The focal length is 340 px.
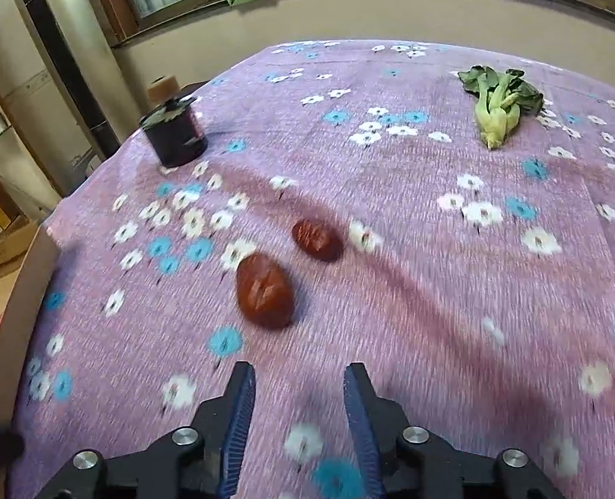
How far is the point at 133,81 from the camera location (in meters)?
1.711

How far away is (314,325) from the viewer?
0.173 metres

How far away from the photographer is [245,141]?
329 mm

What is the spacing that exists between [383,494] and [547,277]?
15.9cm

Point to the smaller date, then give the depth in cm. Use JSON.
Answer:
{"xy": [317, 238], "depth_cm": 19.4}

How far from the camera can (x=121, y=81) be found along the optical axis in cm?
153.0

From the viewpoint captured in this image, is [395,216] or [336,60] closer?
[395,216]

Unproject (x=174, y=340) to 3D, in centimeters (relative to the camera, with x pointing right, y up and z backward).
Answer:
(-7.8, -5.3, -18.5)

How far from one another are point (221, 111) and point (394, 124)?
225mm

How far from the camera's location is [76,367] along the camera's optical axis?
184mm

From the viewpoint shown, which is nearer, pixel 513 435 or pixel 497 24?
pixel 513 435

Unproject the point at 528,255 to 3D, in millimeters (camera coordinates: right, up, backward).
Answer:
(131, 0, -171)

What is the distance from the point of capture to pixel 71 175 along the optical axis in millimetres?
1750

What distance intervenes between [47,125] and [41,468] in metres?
2.153

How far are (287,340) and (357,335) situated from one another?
36 millimetres

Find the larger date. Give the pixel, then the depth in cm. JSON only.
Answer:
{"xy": [263, 289], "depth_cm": 16.6}

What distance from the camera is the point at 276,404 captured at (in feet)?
0.486

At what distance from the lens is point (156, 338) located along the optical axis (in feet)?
0.618

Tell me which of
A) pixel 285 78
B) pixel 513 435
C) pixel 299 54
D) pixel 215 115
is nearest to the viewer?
pixel 513 435
